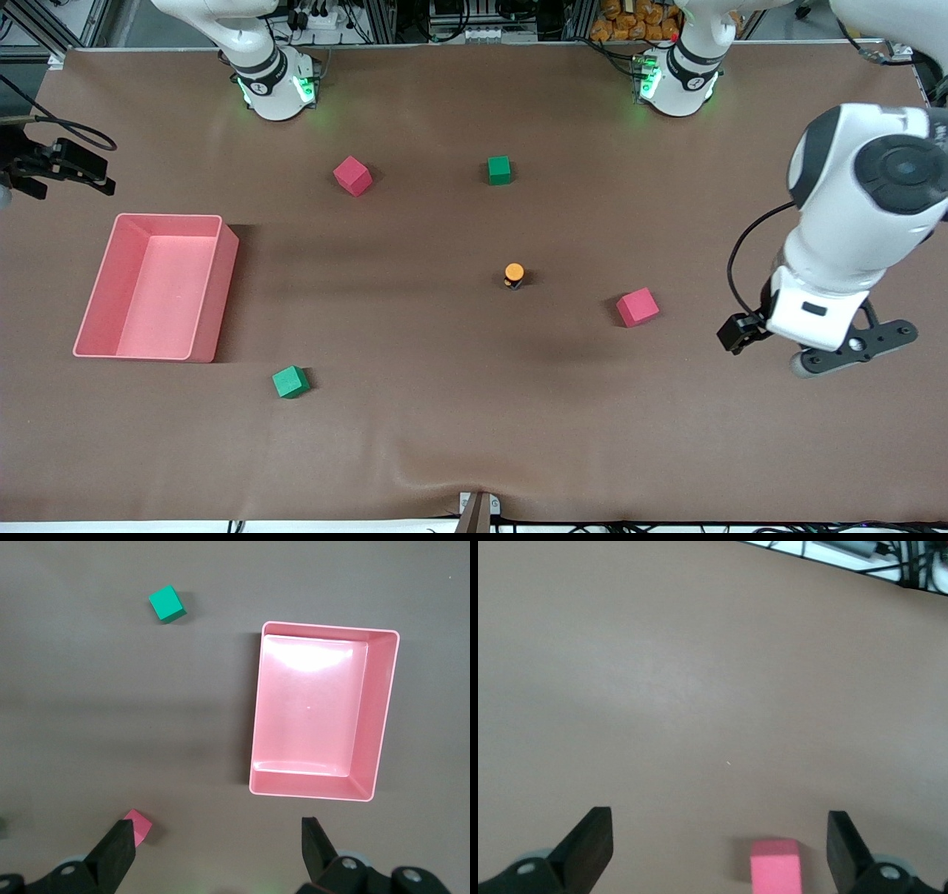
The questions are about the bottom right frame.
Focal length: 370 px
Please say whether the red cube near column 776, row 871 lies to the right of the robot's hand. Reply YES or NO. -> YES
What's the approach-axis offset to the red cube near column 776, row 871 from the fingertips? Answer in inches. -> 10.5 in
